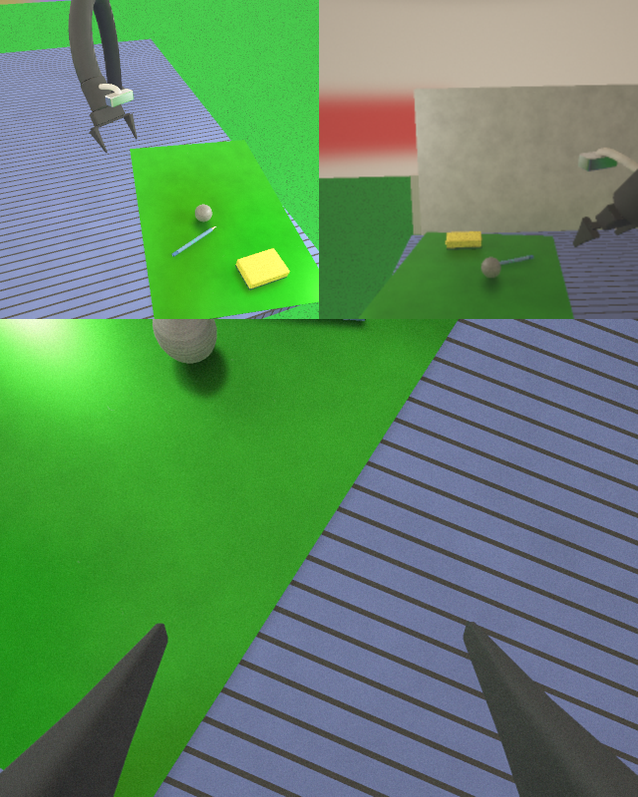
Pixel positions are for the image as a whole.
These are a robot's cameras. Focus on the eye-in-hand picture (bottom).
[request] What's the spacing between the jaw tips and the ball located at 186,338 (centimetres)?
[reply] about 25.8 cm
